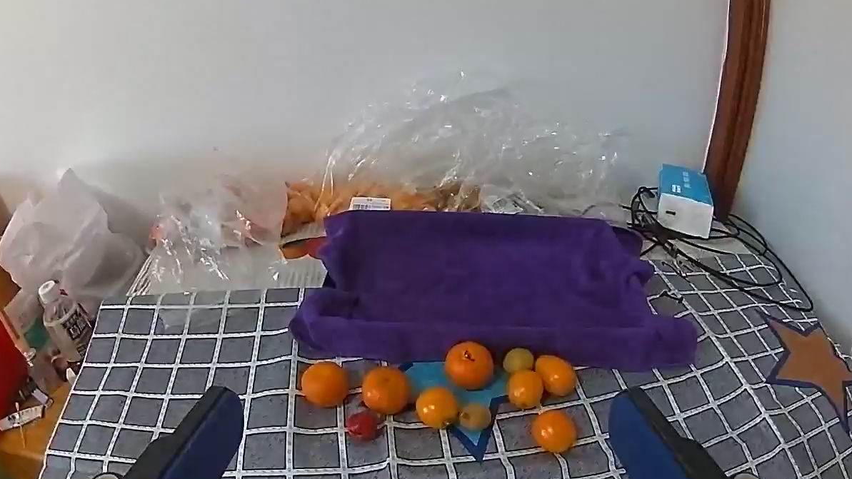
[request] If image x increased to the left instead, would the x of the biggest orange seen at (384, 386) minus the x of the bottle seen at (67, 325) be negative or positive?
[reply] Negative.
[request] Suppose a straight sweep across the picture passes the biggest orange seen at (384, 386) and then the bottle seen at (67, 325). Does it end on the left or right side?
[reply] Left.
